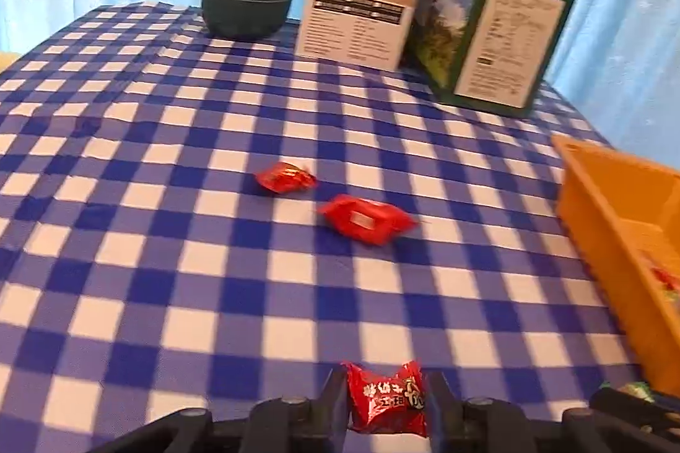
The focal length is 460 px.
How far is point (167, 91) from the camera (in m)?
0.39
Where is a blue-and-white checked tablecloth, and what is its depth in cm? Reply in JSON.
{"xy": [111, 273], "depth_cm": 24.3}
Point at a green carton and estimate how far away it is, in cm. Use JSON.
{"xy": [495, 26], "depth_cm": 45.8}
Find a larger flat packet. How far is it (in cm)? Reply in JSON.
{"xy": [366, 219], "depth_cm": 30.4}
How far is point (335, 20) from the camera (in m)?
0.51
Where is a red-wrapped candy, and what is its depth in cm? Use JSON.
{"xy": [387, 398], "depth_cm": 13.2}
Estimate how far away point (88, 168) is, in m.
0.30
